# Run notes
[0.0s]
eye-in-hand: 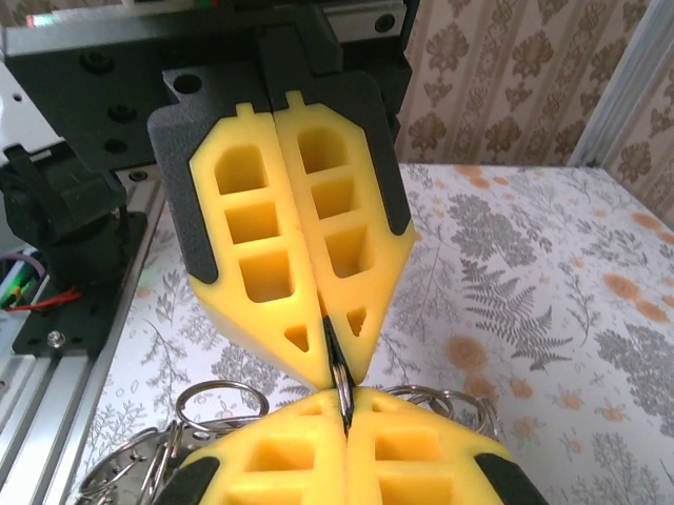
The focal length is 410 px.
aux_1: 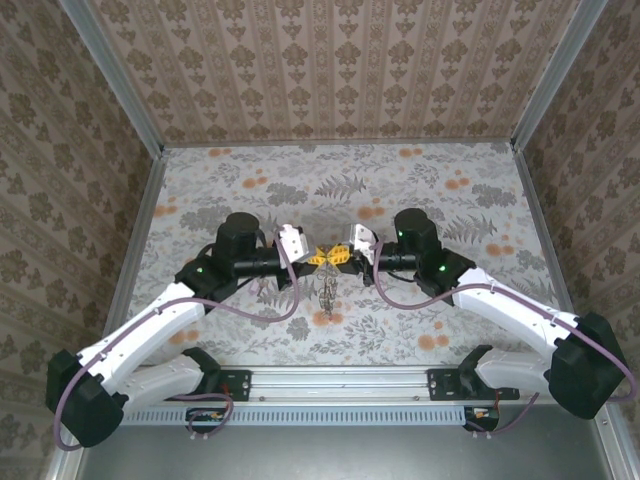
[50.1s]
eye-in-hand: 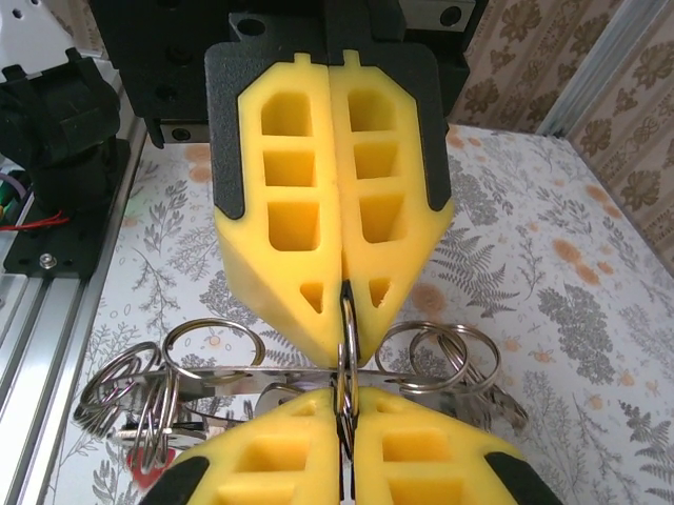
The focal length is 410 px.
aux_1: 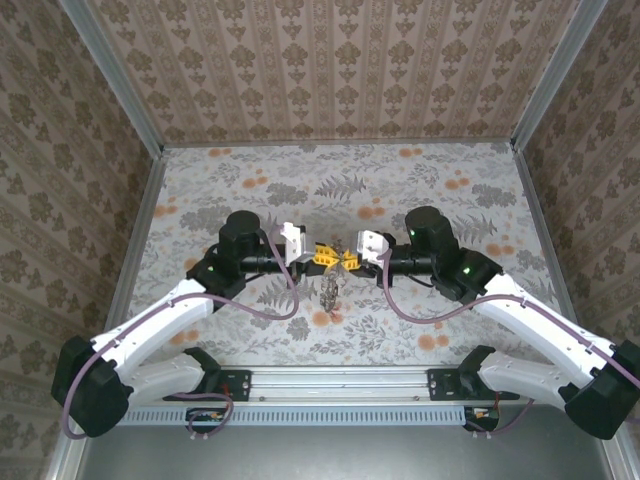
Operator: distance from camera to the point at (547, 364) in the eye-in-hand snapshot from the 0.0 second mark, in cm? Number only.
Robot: 39.1
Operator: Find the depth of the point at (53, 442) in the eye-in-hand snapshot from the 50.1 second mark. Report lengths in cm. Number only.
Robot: 29.0
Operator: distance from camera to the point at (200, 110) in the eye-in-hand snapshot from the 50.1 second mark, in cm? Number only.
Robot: 12.2
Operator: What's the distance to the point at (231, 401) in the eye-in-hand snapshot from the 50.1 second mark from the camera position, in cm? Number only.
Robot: 33.2
